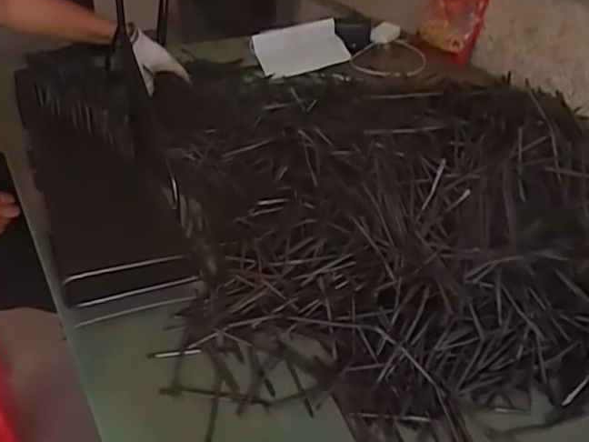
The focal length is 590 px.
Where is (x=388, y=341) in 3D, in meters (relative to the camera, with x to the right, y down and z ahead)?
(0.100, 0.128, 0.622)

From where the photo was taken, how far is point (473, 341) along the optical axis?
616 millimetres

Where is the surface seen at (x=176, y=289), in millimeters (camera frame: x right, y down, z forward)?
(-138, 80, 676)

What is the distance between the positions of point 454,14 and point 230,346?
965 millimetres

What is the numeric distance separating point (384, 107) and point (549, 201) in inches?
8.30

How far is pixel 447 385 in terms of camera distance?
606 millimetres

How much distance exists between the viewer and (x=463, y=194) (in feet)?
2.080

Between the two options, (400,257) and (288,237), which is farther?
(288,237)

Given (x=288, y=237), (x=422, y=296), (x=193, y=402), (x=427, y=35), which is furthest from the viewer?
(x=427, y=35)

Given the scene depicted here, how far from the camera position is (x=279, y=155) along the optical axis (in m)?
0.833

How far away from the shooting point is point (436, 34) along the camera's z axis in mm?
1326

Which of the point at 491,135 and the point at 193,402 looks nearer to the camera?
the point at 193,402

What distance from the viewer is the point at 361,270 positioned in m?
0.657

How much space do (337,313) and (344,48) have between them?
86.1 cm

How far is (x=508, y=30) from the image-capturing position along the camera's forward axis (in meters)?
1.225

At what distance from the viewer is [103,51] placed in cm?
112.9

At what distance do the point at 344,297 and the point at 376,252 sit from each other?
2.43 inches

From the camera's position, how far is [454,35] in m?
1.318

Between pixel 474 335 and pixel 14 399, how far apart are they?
3.859 feet

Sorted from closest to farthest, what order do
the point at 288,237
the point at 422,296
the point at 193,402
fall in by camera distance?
1. the point at 193,402
2. the point at 422,296
3. the point at 288,237

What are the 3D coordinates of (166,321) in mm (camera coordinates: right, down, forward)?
(-147, 115, 662)

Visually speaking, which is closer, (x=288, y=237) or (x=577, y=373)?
(x=577, y=373)

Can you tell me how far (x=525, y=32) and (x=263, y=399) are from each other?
3.131 ft
